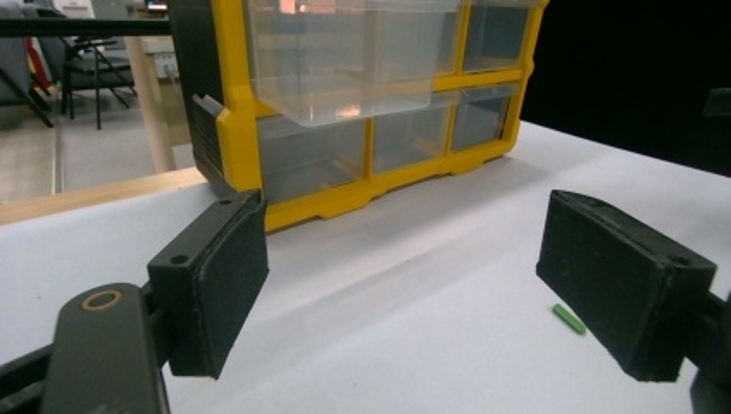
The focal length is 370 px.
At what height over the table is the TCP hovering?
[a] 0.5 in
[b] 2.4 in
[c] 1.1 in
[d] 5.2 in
d
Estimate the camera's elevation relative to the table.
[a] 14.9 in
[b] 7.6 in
b
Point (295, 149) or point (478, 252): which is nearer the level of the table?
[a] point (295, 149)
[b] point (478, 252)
b
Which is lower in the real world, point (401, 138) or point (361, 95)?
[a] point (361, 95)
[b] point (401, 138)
b
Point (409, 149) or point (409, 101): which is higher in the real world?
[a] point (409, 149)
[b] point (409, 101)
b
